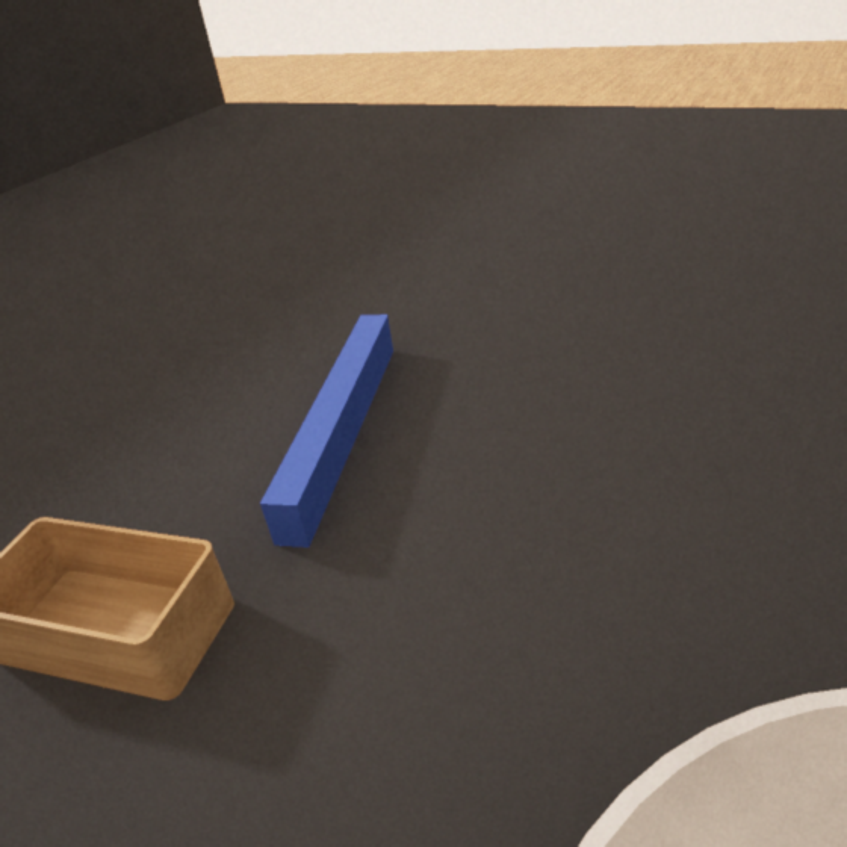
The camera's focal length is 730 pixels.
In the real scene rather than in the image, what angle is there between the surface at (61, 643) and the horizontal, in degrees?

Approx. 90°.

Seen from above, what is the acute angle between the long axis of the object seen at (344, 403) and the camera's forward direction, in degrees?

Approx. 16°.

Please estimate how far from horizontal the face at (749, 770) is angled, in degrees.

Approx. 52°.

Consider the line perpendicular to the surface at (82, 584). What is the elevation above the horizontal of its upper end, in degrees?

Approx. 90°.

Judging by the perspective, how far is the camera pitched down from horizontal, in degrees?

Approx. 36°.

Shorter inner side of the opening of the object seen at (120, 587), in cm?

Approx. 3 centimeters.

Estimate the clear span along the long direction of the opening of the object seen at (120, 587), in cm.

Approx. 6 centimeters.

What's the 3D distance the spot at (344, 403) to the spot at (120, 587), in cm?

Approx. 10 centimeters.

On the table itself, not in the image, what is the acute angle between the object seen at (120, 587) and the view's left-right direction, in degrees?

Approx. 16°.

